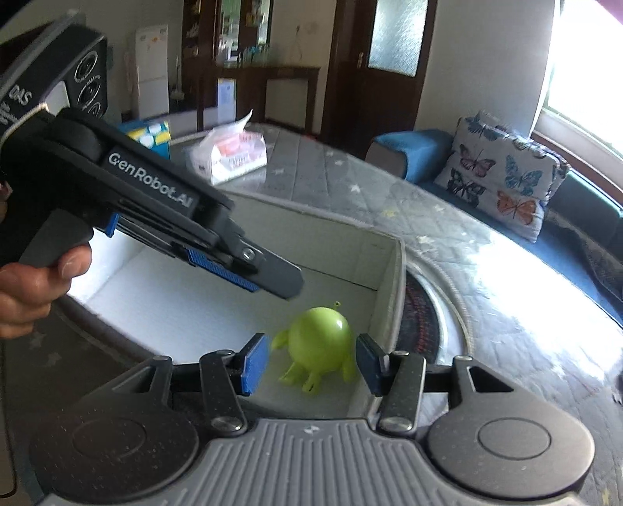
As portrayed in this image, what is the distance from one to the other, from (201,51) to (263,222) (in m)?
4.53

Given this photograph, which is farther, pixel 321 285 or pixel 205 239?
pixel 321 285

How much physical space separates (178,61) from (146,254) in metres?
4.85

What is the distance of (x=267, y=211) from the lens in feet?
0.93

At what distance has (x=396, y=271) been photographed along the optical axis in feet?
0.74

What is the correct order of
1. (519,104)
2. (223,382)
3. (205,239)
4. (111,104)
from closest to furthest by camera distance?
(223,382), (205,239), (519,104), (111,104)

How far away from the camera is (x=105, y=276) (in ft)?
0.82

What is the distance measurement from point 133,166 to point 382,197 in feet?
1.38

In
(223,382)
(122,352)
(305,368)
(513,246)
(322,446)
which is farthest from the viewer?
(513,246)

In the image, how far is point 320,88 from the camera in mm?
2155

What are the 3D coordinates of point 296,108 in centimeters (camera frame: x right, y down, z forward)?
(-12.9, -149.0, 240.7)

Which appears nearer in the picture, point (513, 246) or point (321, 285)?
point (321, 285)

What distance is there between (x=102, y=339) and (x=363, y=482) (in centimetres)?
17.5

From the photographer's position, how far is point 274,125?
2.71 m

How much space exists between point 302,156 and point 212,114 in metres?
3.49

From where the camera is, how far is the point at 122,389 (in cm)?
6.4

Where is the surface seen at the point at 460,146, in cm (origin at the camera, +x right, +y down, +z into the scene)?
(79.8, -65.4, 129.7)

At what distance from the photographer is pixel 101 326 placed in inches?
5.82

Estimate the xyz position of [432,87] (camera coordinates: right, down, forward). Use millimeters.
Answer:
(812, -1204, 1521)

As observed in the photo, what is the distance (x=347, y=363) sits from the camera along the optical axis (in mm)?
208

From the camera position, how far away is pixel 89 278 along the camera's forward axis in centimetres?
22.8

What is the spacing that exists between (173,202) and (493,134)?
1584 mm

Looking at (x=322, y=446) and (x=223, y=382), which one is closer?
(x=322, y=446)
